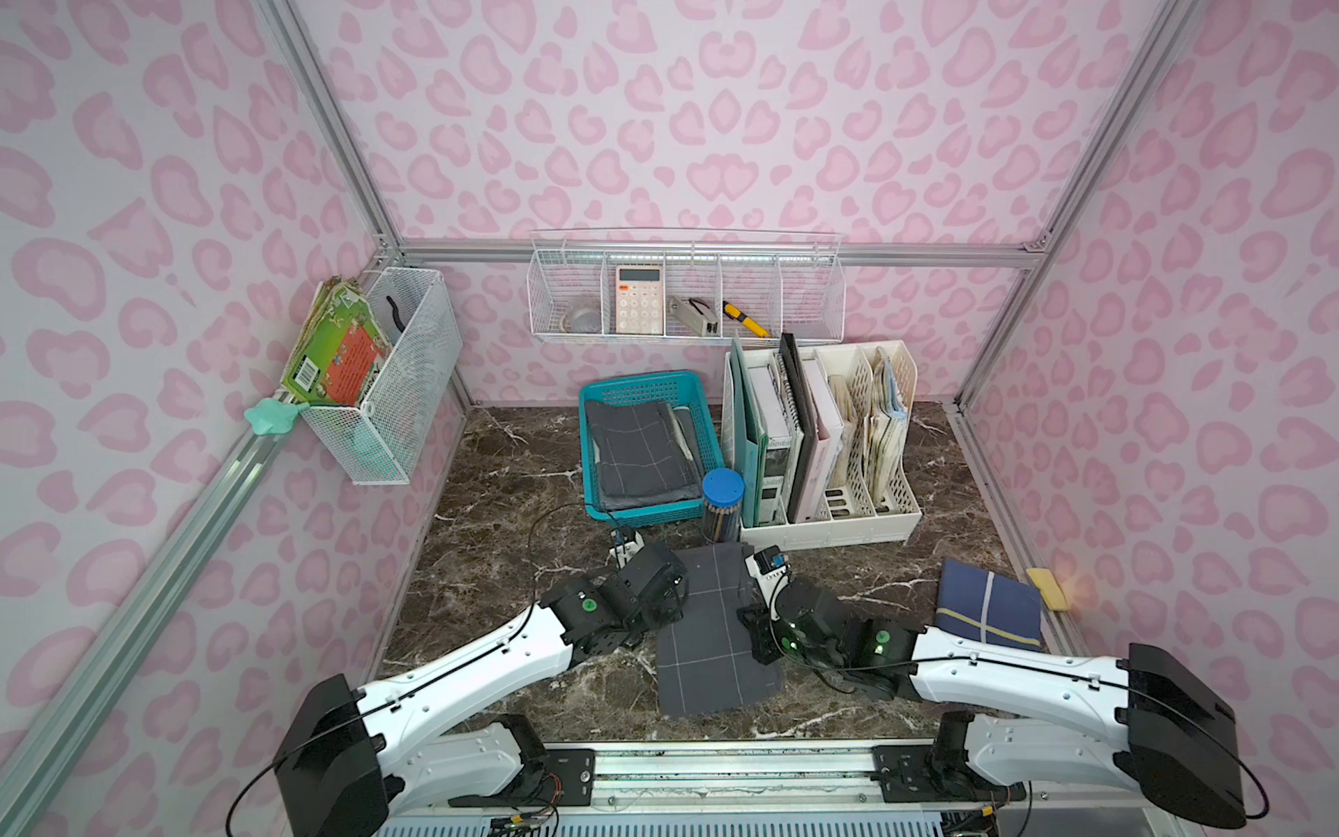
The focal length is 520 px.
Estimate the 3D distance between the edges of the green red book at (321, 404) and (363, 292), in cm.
17.0
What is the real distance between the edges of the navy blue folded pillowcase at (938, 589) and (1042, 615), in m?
0.17
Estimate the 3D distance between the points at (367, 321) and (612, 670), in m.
0.67
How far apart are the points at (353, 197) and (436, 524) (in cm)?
59.4
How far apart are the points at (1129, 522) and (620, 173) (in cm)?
100.7
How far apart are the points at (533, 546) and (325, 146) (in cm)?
73.0
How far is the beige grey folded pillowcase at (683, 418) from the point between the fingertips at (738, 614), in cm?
48.5
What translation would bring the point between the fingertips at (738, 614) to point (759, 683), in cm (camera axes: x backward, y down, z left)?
-2.3, 11.6, -3.4
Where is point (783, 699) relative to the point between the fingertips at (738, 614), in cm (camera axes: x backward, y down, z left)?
-1.8, 14.0, -7.2
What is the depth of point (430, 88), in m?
0.79
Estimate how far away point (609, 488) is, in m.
0.98
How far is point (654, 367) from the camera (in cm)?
120.1
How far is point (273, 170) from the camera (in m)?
0.71
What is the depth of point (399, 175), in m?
0.88
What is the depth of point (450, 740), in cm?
56.5
